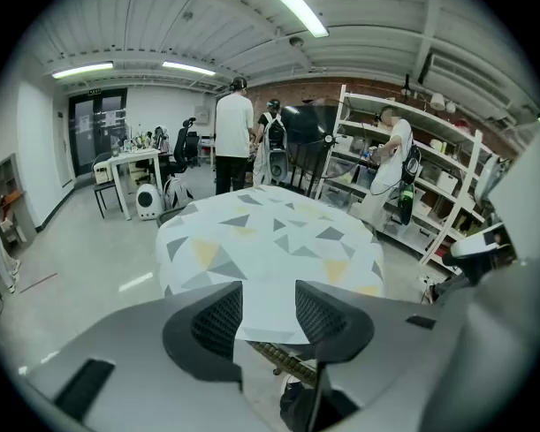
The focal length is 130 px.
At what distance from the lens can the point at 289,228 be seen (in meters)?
0.427

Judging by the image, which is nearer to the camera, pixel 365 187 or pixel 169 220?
pixel 169 220

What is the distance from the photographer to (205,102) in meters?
3.646

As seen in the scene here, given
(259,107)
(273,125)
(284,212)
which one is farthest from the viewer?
(259,107)

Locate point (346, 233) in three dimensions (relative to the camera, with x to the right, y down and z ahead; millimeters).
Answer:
(281, 65, 449)

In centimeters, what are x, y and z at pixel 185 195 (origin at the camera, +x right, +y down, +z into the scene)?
(-106.9, -25.6, 150.7)

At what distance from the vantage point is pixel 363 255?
350mm

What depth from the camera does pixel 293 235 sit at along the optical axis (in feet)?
1.303

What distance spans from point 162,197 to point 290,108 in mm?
2808

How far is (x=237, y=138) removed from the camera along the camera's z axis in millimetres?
1384

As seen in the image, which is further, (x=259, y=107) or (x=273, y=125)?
(x=259, y=107)

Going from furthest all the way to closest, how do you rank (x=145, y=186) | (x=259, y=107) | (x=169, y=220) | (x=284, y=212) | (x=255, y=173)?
(x=259, y=107) > (x=255, y=173) > (x=145, y=186) > (x=284, y=212) > (x=169, y=220)

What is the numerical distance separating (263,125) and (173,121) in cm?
382.6

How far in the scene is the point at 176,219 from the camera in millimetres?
365

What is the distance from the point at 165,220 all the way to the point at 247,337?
39.4cm

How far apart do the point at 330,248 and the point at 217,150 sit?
164.6 cm

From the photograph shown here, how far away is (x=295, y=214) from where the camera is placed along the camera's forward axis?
1.714ft

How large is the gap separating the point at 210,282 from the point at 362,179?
219.6 cm

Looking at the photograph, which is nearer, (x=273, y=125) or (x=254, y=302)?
(x=254, y=302)

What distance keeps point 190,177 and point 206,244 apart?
3454 mm

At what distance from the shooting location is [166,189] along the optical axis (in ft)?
4.640

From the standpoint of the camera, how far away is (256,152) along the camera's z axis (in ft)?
6.642

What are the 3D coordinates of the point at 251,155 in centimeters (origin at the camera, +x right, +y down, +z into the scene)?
(-30.3, -100.3, 206.4)
